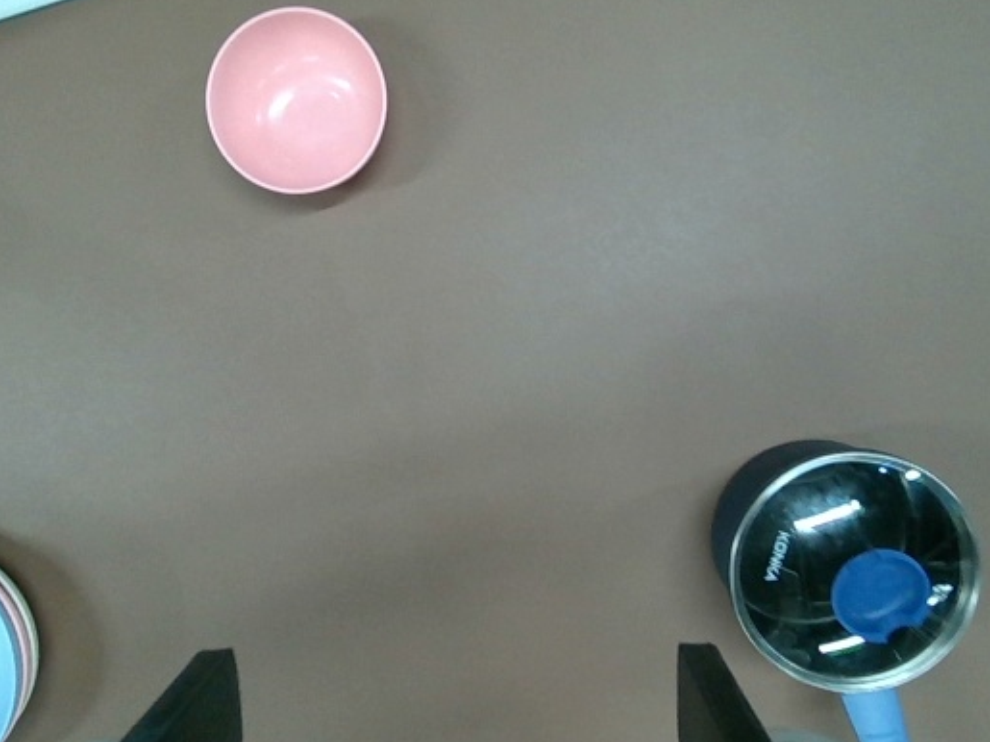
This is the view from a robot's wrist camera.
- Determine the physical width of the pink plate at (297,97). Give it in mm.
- The pink plate at (297,97) is approximately 137 mm in width.
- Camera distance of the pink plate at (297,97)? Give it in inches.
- In this image, the depth of the pink plate at (297,97) is roughly 23.3 in.
